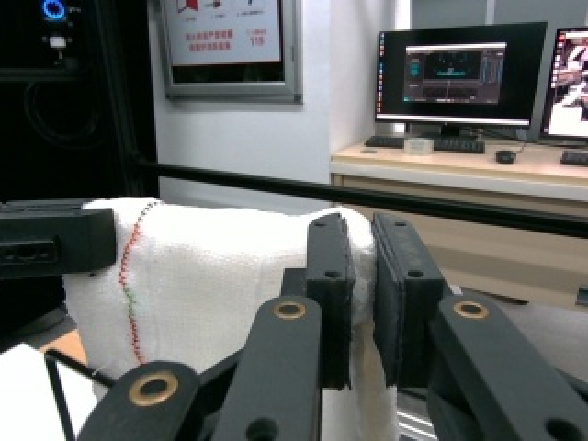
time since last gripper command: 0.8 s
what is distance between the towel seen at (217,276) and the desk seen at (522,173)
Answer in cm. Just the number.

119

Give the 3D distance separating point (32,98) and point (557,43). Answer in cm. Just the number.

175

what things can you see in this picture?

there's a white towel, black gripper parts, a desk with monitors, keyboards and a mouse, a black rail, and a framed sign on the wall.

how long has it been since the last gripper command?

it's been 0.8 seconds since the last gripper command.

Give the depth of point (557,43) relative to the camera. Answer in cm. Just the number.

125

Need to know the nearer one: the desk seen at (522,173) or the towel seen at (217,276).

towel

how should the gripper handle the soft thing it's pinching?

keep a steady grip on the fabric and move it slowly so it doesn't slip or snag.

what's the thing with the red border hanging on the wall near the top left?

it's a framed sign with red writing on it.

